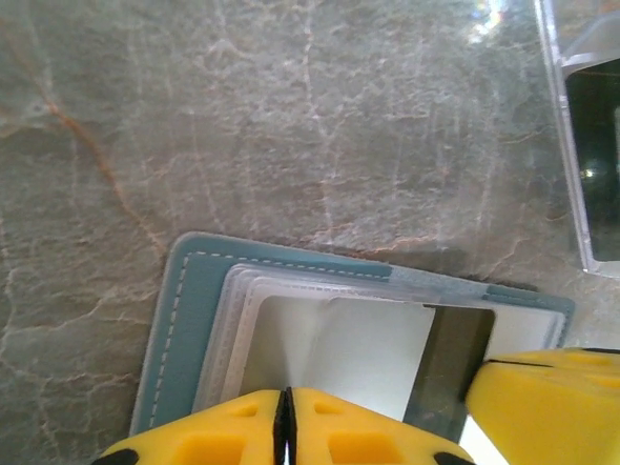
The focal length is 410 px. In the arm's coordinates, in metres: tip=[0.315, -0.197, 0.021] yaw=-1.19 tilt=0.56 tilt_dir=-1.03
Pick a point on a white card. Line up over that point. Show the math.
White card: pixel (347, 352)
Going straight down, the gripper lands at: (268, 389)
Error right in the picture ≈ 0.025 m
Error up in the picture ≈ 0.002 m
Picture right, in the arm's axes = (cos(yaw), sin(yaw)) = (cos(-1.19), sin(-1.19)) = (0.372, -0.928)
Picture up, in the arm's axes = (-sin(yaw), cos(yaw)) = (0.928, 0.372)
Move = error right × picture right + error up × picture up = 0.025 × (0.372, -0.928) + 0.002 × (0.928, 0.372) = (0.011, -0.022) m
New position = tip + move = (0.315, -0.197) + (0.011, -0.022) = (0.326, -0.219) m
Distance to move = √(0.011² + (-0.022)²) = 0.025 m
Lined up to begin with (within 0.02 m)? 0.025 ≥ 0.02, so no
